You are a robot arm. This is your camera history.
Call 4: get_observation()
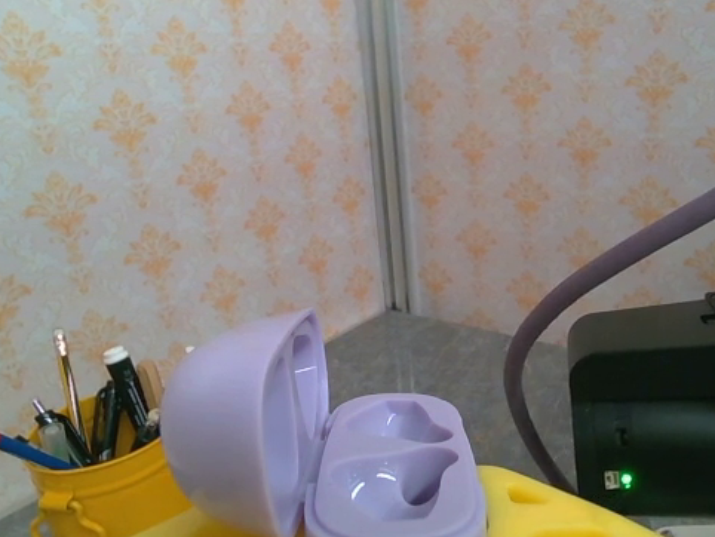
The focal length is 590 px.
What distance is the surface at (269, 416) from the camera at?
6.6 cm
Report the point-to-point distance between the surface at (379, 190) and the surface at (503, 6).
27.9 cm
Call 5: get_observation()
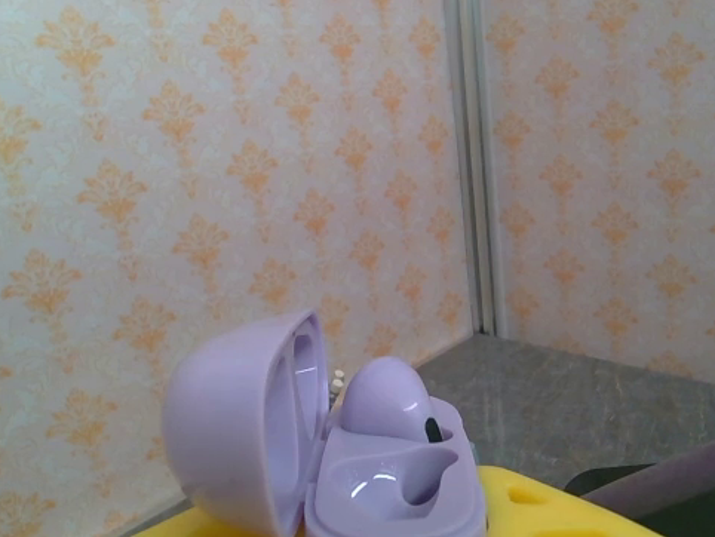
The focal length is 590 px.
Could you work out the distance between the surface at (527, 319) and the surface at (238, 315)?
43.9 cm
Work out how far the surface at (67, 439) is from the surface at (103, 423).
3.1 cm
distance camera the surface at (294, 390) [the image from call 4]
7.8 cm
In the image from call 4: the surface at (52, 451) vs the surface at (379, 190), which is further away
the surface at (379, 190)
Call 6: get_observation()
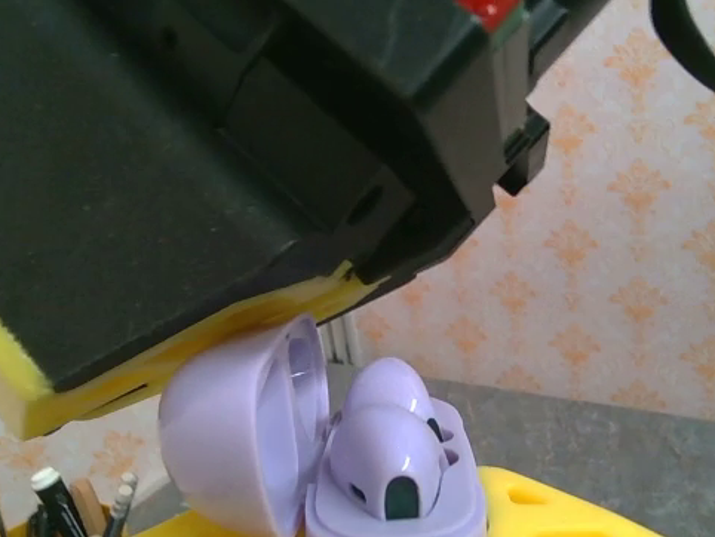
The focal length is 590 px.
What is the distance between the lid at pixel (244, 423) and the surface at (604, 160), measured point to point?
60.3 cm
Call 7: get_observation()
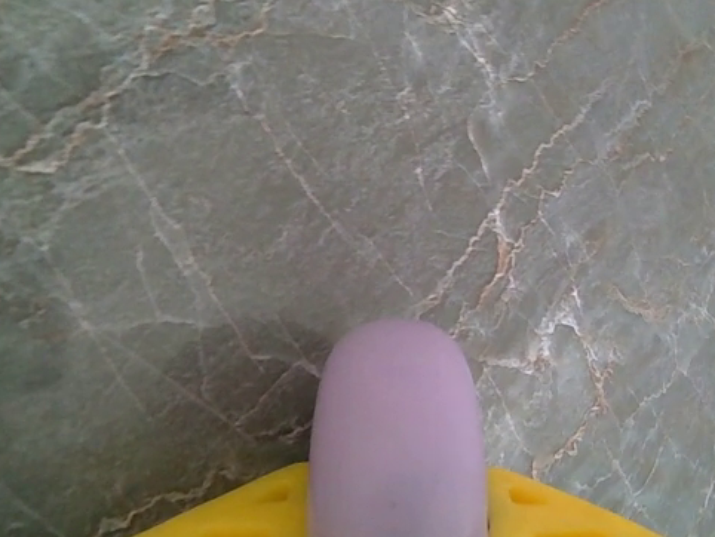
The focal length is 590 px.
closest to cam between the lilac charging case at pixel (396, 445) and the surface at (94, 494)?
the lilac charging case at pixel (396, 445)
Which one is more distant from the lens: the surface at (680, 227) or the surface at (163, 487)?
the surface at (680, 227)
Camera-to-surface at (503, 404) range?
12.4 cm
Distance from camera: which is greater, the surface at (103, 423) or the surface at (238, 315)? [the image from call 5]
the surface at (238, 315)
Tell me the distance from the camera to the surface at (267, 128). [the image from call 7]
9.8 cm
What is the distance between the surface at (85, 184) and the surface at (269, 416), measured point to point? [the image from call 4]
52.5 cm
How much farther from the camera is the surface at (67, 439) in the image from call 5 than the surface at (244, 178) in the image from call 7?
41.8 cm
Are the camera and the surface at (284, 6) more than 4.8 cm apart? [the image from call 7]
yes
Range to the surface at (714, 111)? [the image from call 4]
53.7 cm
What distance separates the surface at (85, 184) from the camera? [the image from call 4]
52.9 cm
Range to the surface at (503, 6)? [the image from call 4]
64.8 cm
